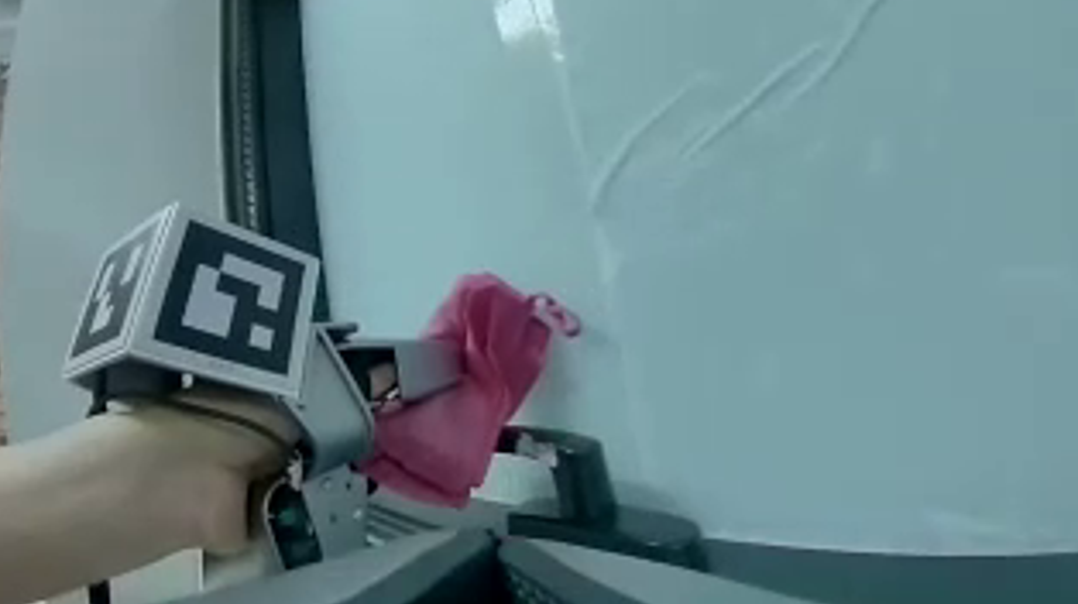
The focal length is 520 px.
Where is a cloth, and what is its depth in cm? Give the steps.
Location: (472, 344)
Opposite edges: (403, 492), (523, 292)
Apparent span = √((523 − 403)² + (492 − 292)²) = 233 px
Actual span ≈ 13.4 cm
Depth = focal length × actual span / apparent span = 520 × 13.4 / 233 = 29.9 cm
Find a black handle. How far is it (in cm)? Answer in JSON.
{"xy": [595, 482], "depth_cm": 25.0}
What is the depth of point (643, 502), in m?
0.26
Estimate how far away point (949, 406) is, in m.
0.15
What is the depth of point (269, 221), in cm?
56.9
